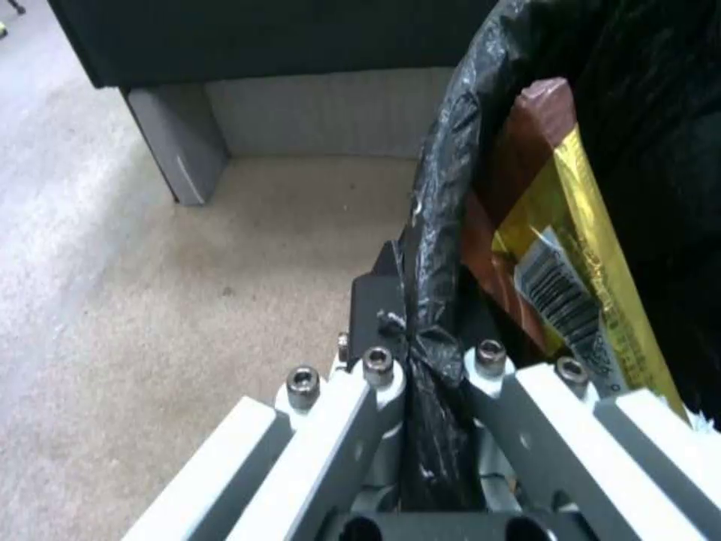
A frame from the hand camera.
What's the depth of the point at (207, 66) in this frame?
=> 49.7 cm
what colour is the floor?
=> beige, greyish on the left
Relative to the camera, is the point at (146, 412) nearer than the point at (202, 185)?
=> yes
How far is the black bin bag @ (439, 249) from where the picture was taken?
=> 10.1 cm
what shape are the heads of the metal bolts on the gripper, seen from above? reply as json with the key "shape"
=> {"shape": "round"}
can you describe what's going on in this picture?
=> a gripper is at the edge of a black plastic bag, with part of the bag bunched up between its jaws. inside the bag there's a shiny yellow and brown wrapper with a barcode on it. a dark piece of furniture or box stands on the floor behind.
